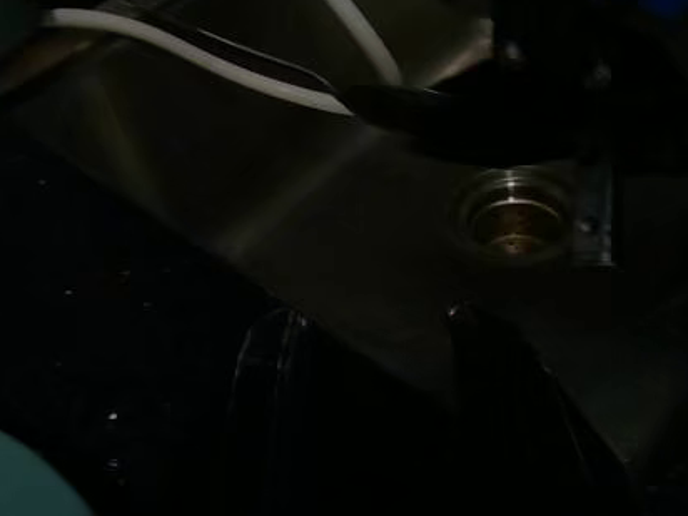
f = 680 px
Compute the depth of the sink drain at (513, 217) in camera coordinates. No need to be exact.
48 cm

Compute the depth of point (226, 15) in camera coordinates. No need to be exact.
46 cm

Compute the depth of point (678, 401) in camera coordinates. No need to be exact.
16 cm

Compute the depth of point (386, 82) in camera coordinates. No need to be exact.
36 cm

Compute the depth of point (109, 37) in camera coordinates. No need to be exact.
40 cm

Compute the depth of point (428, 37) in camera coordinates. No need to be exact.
59 cm

